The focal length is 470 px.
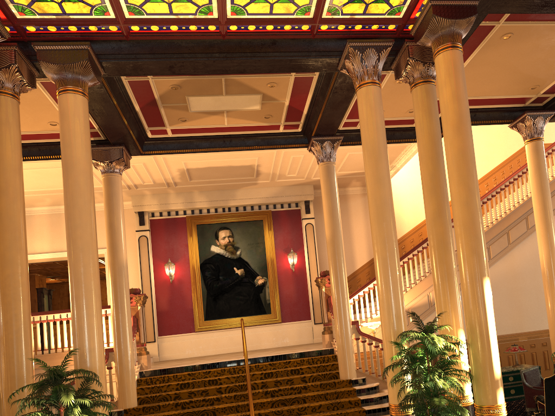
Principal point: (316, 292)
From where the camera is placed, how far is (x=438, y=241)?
6564 millimetres

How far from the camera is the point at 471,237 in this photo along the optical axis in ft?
18.8

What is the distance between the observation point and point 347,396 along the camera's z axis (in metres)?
9.02

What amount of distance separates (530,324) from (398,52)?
25.2ft

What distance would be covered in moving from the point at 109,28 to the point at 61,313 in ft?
19.8

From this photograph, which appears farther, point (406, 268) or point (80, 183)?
point (406, 268)

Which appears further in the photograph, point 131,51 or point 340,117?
point 340,117

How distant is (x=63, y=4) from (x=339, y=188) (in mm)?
10176

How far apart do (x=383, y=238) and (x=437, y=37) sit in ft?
8.53

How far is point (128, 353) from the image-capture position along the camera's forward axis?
8.81 m

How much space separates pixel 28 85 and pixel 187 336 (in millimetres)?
8626

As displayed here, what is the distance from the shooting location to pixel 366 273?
49.2 feet

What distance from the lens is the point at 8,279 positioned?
5625 mm

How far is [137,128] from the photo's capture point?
8852mm

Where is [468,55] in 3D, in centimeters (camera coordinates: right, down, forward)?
(247, -387, 771)

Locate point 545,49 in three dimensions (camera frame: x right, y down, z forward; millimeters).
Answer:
(3755, -4011, 7778)

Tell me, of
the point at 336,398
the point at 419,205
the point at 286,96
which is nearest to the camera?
the point at 286,96

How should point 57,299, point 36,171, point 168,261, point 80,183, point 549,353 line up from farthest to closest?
point 57,299
point 168,261
point 549,353
point 36,171
point 80,183

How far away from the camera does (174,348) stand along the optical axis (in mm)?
13638

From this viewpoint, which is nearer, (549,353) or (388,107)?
(388,107)

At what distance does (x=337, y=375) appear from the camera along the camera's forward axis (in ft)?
31.5

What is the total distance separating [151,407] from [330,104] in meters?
6.32

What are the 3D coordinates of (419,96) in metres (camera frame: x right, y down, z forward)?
(1.45, -2.79, 6.72)
